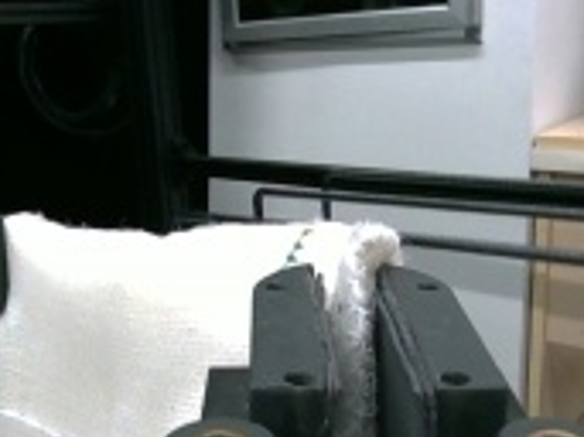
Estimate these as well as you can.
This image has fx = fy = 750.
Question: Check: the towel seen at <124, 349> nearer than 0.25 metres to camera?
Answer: Yes.

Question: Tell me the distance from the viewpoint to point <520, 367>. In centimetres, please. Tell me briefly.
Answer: The range from the camera to point <520, 367> is 151.7 centimetres.

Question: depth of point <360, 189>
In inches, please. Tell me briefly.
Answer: In camera coordinates, point <360, 189> has a depth of 51.6 inches.

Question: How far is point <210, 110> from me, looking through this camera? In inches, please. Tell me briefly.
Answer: The estimated depth of point <210, 110> from the camera is 73.1 inches.

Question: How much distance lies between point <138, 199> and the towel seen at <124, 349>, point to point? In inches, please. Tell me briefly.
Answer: A string stretched from point <138, 199> to the towel seen at <124, 349> would measure 65.5 inches.

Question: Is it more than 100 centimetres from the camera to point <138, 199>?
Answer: Yes.

